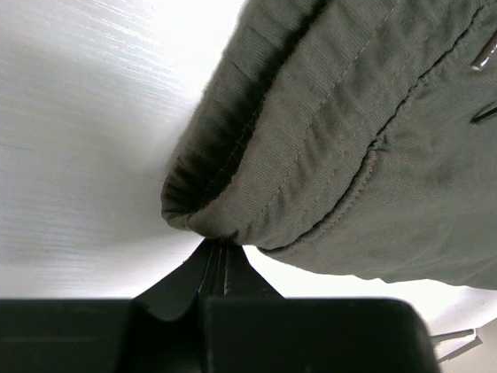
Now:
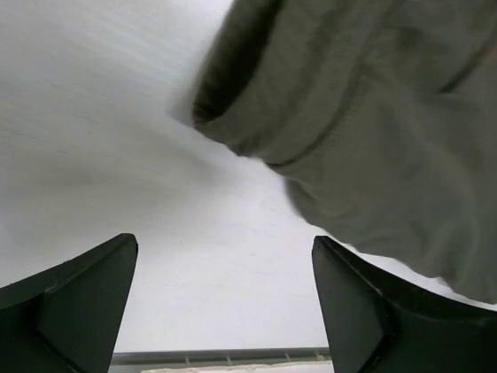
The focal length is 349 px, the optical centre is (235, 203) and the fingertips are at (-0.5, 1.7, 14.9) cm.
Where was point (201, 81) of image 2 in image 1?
[175, 162]
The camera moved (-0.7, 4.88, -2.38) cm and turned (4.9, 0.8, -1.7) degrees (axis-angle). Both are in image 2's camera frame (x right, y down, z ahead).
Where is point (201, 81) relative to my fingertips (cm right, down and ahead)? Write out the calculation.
Same point in image 1: (175, 162)
Lens distortion: small
With the camera's turn undone = (175, 162) rotated by (-4.9, -0.8, 1.7) degrees = (171, 190)
Parallax in y = 190 − 81 = 109 px
Pixels from centre = 190 − 203 = -13 px
Depth = (focal length × move down − pixels from centre × move ahead) ÷ parallax = (349 × 4.88 − (-13) × (-2.38)) ÷ 109 = (1703.12 − 30.94) ÷ 109 = 1672.18 ÷ 109 = 15.3 cm
Right of the camera = (x − centre x) × depth ÷ focal length = (201 − 235) × 15.3 ÷ 349 = -1.5 cm
Down from the camera = (y − centre y) × depth ÷ focal length = (81 − 203) × 15.3 ÷ 349 = -5.3 cm
Offset = (right, down, depth) − fingertips = (-1.5, -5.3, 15.3) − (-0.5, 1.7, 14.9) = (-1.0, -7.0, 0.4) cm
Is that point where the fingertips would close? no
